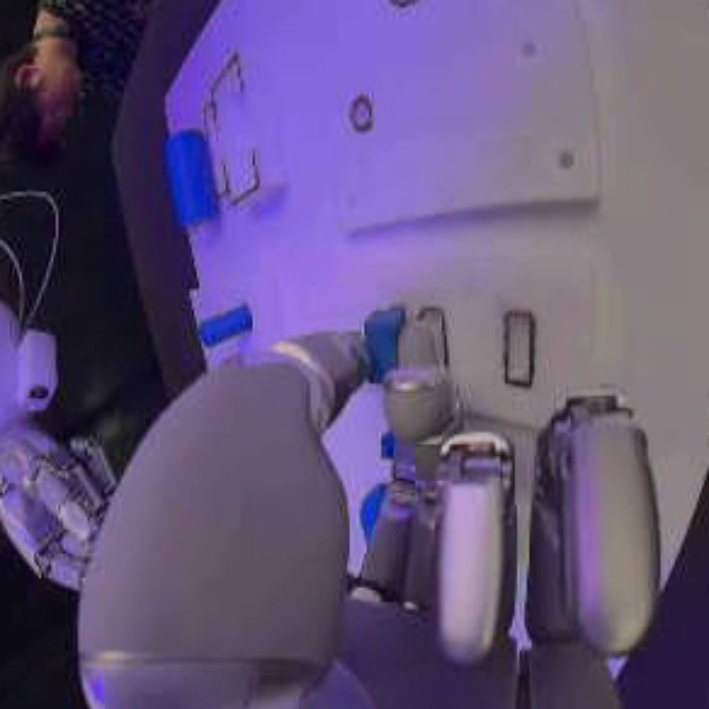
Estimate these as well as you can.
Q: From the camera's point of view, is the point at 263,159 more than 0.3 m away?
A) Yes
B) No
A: B
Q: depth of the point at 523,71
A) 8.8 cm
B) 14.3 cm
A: A
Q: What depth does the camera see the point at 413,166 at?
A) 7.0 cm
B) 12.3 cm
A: B
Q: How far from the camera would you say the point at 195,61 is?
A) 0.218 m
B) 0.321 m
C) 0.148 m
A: A
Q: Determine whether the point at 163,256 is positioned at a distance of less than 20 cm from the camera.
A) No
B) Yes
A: A
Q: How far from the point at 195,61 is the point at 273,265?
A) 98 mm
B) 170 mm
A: B
